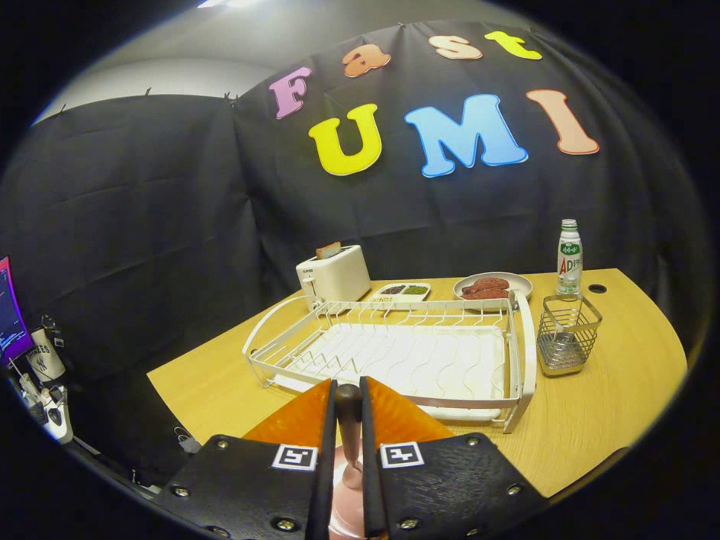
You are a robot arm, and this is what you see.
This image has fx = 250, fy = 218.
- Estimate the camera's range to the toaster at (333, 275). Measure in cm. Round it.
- The camera is 63 cm from the toaster at (333, 275).
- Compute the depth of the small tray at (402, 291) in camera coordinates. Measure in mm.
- I'd say 694 mm.
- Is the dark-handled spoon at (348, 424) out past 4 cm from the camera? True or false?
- true
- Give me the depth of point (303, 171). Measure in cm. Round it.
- Looks like 93 cm.
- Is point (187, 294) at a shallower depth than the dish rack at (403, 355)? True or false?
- false
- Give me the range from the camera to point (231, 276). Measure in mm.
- Roughly 1006 mm.
